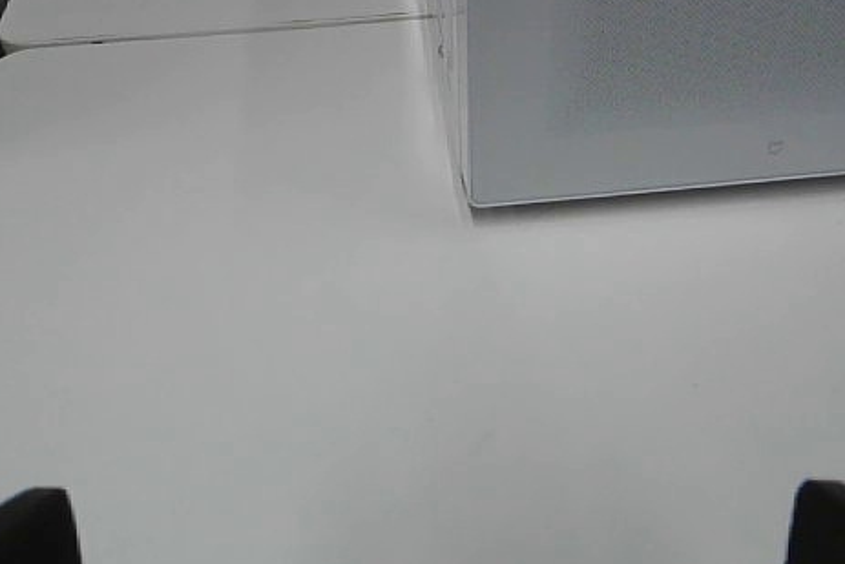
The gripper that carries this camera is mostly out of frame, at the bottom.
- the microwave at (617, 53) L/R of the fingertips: right
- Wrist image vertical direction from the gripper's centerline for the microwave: up
